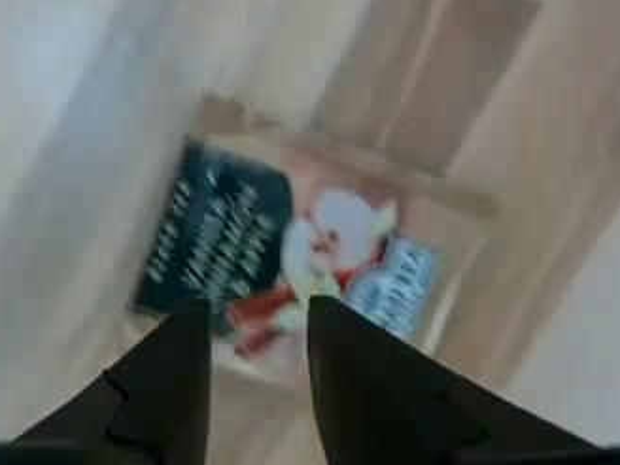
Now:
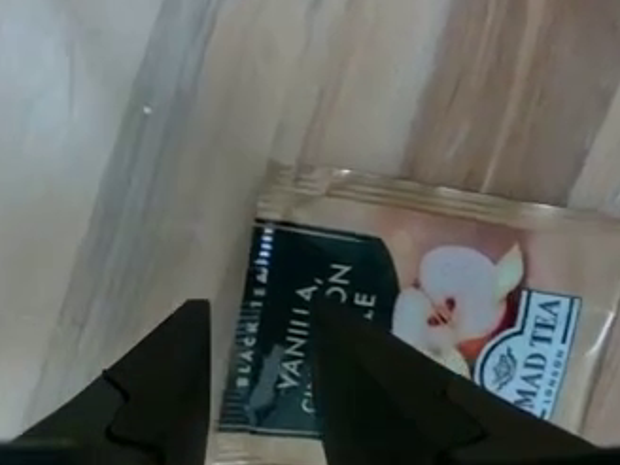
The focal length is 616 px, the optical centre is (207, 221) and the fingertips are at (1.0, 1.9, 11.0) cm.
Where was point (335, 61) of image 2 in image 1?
[272, 29]
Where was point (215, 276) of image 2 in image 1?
[149, 181]
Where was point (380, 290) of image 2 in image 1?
[278, 214]
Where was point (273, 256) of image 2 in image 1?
[198, 173]
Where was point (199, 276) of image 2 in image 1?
[136, 181]
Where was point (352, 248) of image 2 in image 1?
[262, 177]
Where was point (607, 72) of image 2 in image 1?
[485, 79]
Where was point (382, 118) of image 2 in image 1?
[303, 80]
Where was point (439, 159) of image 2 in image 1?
[344, 121]
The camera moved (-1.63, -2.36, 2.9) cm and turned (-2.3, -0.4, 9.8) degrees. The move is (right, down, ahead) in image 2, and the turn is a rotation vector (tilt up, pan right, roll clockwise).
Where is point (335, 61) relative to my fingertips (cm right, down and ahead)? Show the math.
Same point in image 1: (272, 29)
Lens distortion: small
With the camera's turn undone = (272, 29) rotated by (2.3, 0.4, -9.8) degrees = (241, -7)
Shift in x = 241 − 335 = -94 px
Pixels from centre = 241 − 207 = 34 px
Depth = (focal length × move right − pixels from centre × move ahead) ÷ shift = (616 × (-1.63) − 34 × 2.9) ÷ (-94) = (-1004.08 − 98.6) ÷ (-94) = -1102.68 ÷ (-94) = 11.7 cm
Right of the camera = (x − centre x) × depth ÷ focal length = (335 − 207) × 11.7 ÷ 616 = 2.4 cm
Down from the camera = (y − centre y) × depth ÷ focal length = (61 − 221) × 11.7 ÷ 616 = -3.0 cm
Offset = (right, down, depth) − fingertips = (2.4, -3.0, 11.7) − (1.0, 1.9, 11.0) = (1.4, -4.9, 0.7) cm
Between the fingers? no
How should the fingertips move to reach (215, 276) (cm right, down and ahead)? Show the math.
Same point in image 1: (149, 181)
Lens distortion: small
With the camera's turn undone = (149, 181) rotated by (2.3, 0.4, -9.8) degrees = (145, 166)
Shift in y = 166 − 276 = -110 px
Pixels from centre = 166 − 221 = -55 px
Depth = (focal length × move down − pixels from centre × move ahead) ÷ shift = (616 × (-2.36) − (-55) × 2.9) ÷ (-110) = (-1453.76 − (-159.5)) ÷ (-110) = -1294.26 ÷ (-110) = 11.8 cm
Right of the camera = (x − centre x) × depth ÷ focal length = (215 − 207) × 11.8 ÷ 616 = 0.2 cm
Down from the camera = (y − centre y) × depth ÷ focal length = (276 − 221) × 11.8 ÷ 616 = 1.1 cm
Offset = (right, down, depth) − fingertips = (0.2, 1.1, 11.8) − (1.0, 1.9, 11.0) = (-0.8, -0.8, 0.8) cm
Between the fingers? maybe
